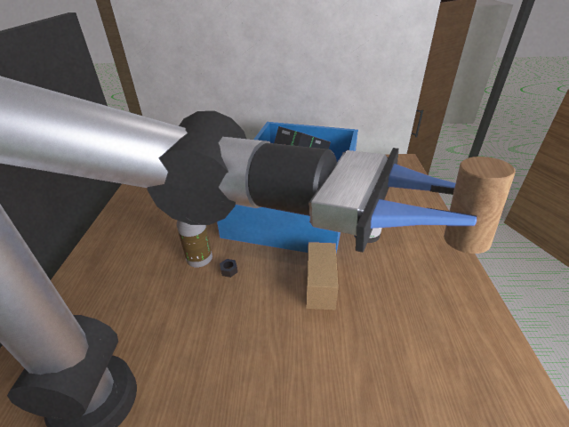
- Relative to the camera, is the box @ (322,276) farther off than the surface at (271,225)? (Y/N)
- N.
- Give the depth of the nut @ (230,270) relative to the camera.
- 0.662 m.
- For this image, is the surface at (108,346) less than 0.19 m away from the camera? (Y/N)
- N.
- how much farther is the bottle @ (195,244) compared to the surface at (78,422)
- 0.222 m.
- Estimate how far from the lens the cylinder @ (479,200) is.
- 0.233 m.
